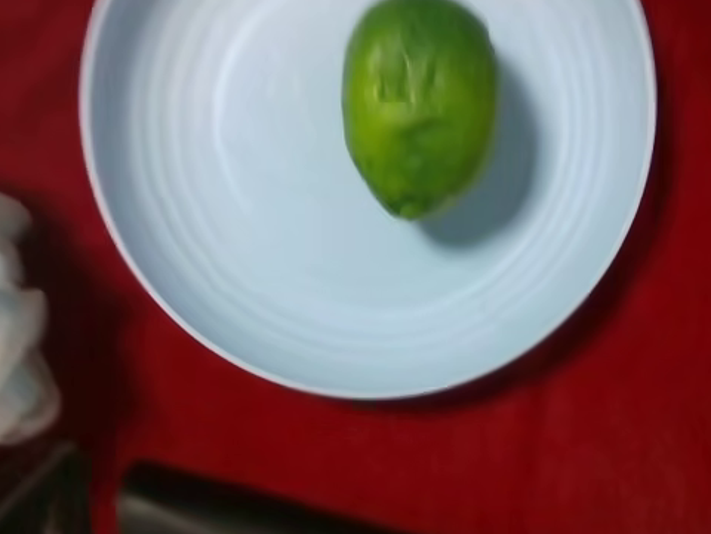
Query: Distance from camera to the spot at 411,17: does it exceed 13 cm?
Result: yes
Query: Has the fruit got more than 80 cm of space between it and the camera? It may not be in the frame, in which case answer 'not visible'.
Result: no
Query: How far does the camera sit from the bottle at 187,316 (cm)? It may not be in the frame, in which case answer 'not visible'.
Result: not visible
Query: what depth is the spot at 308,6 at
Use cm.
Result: 38.5 cm
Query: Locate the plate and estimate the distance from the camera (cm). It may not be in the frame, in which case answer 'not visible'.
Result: 254,254, 38.5 cm
